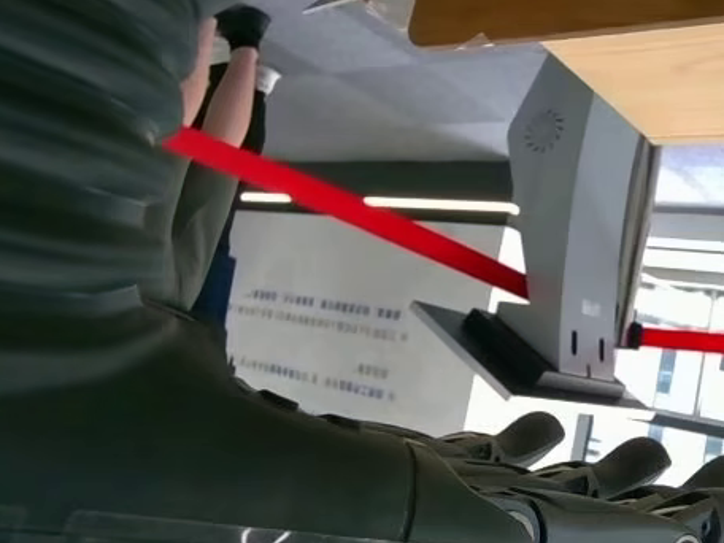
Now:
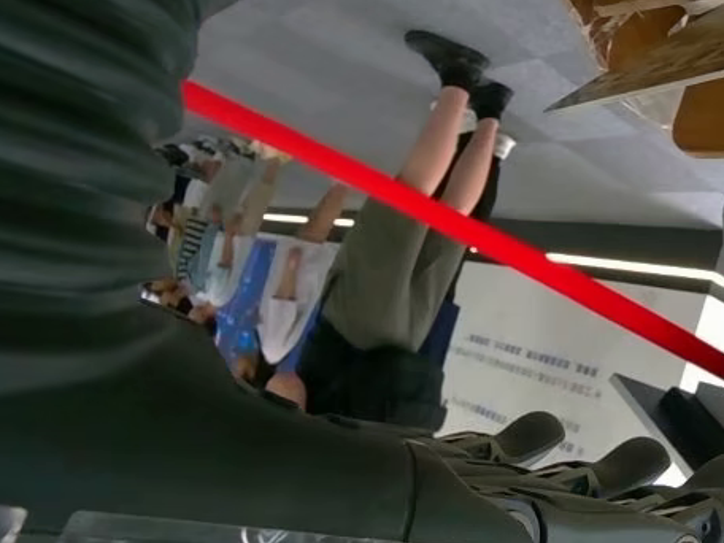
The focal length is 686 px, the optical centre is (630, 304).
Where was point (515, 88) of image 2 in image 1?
[272, 12]
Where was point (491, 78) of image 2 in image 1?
[246, 4]
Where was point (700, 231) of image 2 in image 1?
[493, 163]
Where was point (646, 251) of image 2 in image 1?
[441, 187]
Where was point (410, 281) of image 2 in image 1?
[172, 232]
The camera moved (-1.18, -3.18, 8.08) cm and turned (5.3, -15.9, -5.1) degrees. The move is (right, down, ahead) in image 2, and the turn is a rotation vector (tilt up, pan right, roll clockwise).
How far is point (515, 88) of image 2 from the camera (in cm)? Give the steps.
In image 1: (272, 12)
Lens distortion: small
Corrected for the turn = (272, 12) rotated by (-5.3, 15.9, 5.1) degrees = (516, 88)
Parallax in x = 516 − 515 = 1 px, too small to triangulate
Depth by eye ≈ 257.6 cm
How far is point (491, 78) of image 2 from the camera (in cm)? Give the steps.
In image 1: (246, 4)
Lens distortion: small
Corrected for the turn = (246, 4) rotated by (-5.3, 15.9, 5.1) degrees = (497, 81)
Parallax in x = 497 − 491 = 6 px, too small to triangulate
Depth by eye ≈ 255.3 cm
